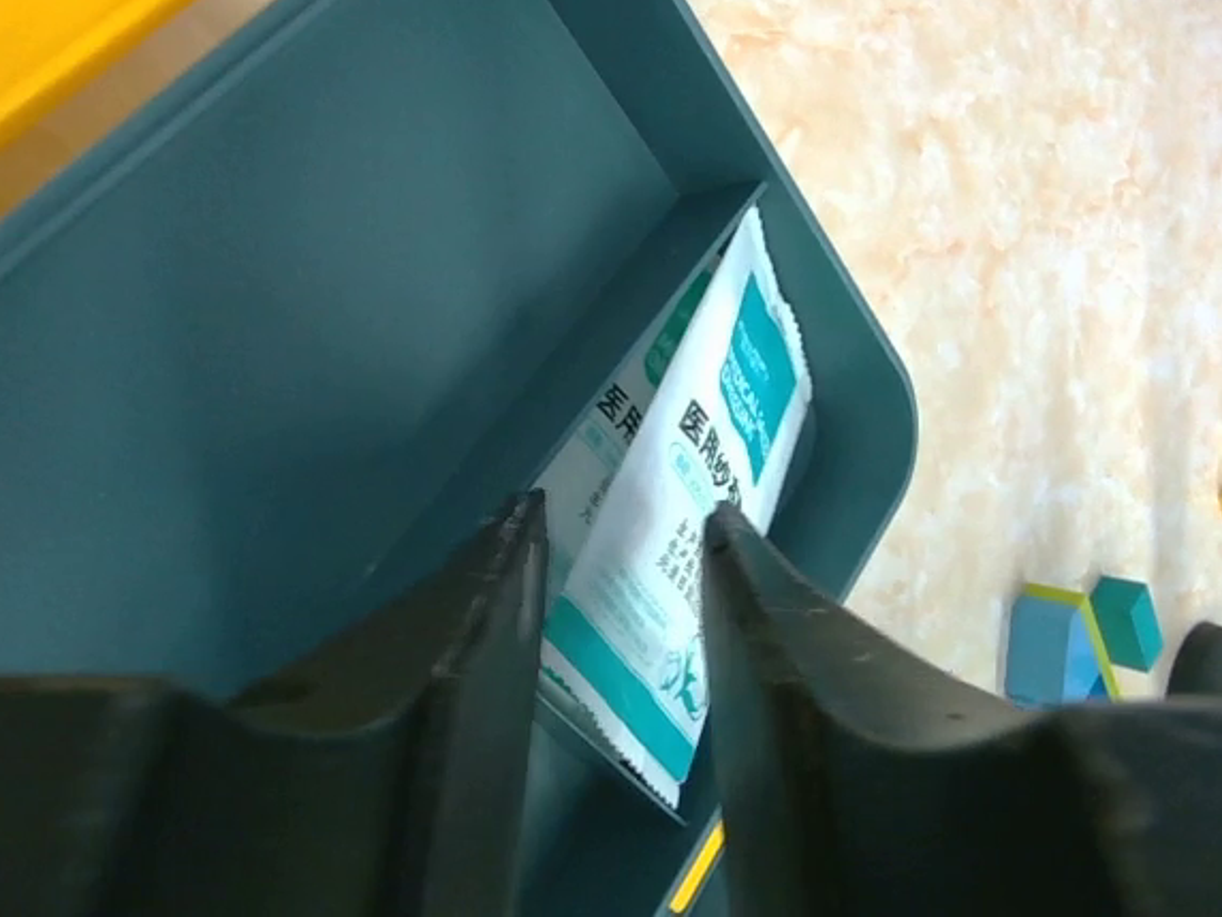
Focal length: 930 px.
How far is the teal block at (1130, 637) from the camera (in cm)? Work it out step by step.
Actual span ≈ 5.6 cm
Edge pixels: (1116, 577), (1139, 670)
Apparent span = √((1139 - 1116)² + (670 - 577)²) = 96 px
Depth = focal length · actual span / apparent span = 930 · 5.6 / 96 = 54.2 cm
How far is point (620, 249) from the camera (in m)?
0.191
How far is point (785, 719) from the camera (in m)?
0.067
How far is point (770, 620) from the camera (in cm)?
9.3
